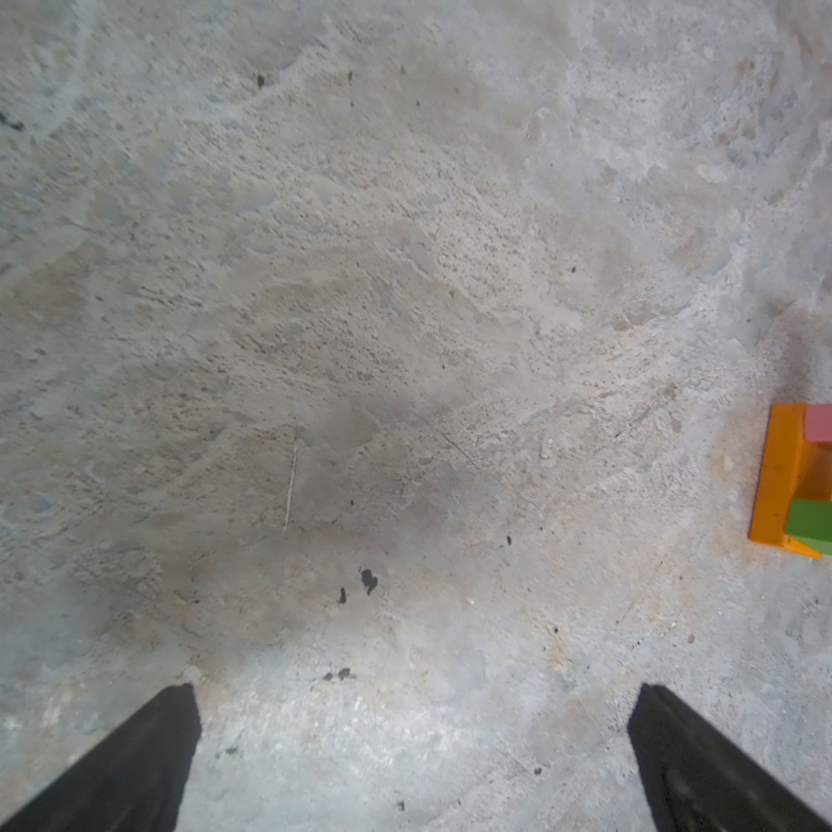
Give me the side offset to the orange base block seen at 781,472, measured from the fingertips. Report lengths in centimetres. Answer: right 15.8 cm
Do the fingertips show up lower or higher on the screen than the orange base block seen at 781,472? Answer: lower
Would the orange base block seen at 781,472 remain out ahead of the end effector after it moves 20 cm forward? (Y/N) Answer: N
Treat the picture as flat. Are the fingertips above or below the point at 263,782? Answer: above
